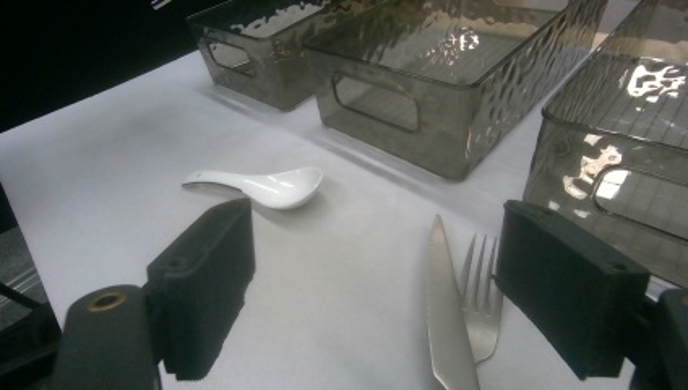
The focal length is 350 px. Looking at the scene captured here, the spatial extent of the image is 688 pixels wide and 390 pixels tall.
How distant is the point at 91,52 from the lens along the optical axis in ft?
1.99

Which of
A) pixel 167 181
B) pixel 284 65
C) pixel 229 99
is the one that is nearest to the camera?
pixel 167 181

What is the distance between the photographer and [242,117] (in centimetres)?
36.9

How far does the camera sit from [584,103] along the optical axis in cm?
24.5

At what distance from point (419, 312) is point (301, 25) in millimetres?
274

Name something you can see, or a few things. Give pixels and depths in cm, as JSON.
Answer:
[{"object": "knife", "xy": [443, 317], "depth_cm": 17.8}]

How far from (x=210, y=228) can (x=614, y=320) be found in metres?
0.08

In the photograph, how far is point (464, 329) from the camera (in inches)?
6.82

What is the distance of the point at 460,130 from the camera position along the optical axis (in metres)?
0.22

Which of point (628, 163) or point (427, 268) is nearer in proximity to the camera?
point (628, 163)

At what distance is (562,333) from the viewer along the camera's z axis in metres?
0.08

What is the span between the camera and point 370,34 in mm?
337

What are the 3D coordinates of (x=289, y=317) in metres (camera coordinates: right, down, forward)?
(-0.030, 0.069, 0.198)

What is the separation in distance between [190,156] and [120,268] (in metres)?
0.12

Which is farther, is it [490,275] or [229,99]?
[229,99]

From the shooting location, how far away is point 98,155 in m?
0.36

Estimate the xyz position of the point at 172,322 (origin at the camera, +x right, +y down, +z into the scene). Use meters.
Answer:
(-0.032, 0.024, 0.065)

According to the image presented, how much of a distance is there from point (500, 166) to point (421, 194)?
0.07 meters
